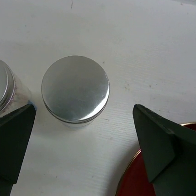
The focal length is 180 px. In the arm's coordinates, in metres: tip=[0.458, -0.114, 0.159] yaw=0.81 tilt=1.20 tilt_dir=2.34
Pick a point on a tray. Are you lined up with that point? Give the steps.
Tray: pixel (129, 182)
Spot straight below the gripper: (83, 108)
Error right in the picture ≈ 0.080 m
Error up in the picture ≈ -0.081 m
Picture right, in the arm's axes = (cos(yaw), sin(yaw)) = (cos(0.81), sin(0.81)) = (0.689, 0.724)
Picture up, in the arm's axes = (-sin(yaw), cos(yaw)) = (-0.724, 0.689)
Move = error right * picture right + error up * picture up = 0.080 * (0.689, 0.724) + (-0.081) * (-0.724, 0.689) = (0.114, 0.002) m
Goal = tip + move = (0.458, -0.114) + (0.114, 0.002) = (0.572, -0.112) m
Distance to move = sqrt(0.114^2 + 0.002^2) = 0.114 m
Lined up (within 0.02 m)? 0.114 >= 0.02, so no
